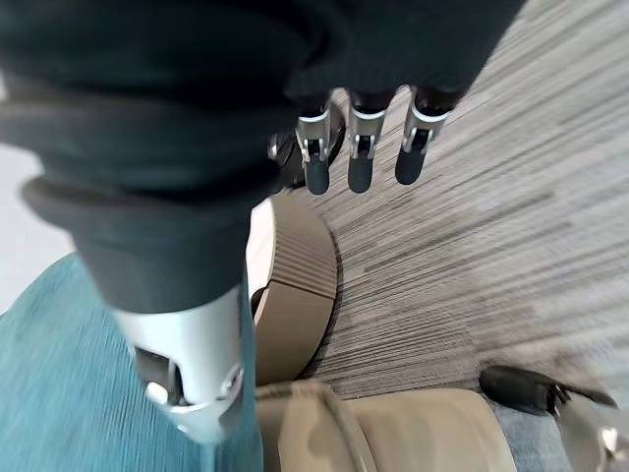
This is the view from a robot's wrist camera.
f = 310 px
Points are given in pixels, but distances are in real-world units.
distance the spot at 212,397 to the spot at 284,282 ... 21.4 inches
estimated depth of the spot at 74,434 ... 5.5 inches
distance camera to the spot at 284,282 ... 25.0 inches
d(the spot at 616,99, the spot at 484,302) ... 17.4 inches
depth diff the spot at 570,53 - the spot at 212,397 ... 21.1 inches
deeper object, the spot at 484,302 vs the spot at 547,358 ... the spot at 484,302
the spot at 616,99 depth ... 22.0 inches
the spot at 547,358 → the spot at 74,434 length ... 25.3 inches
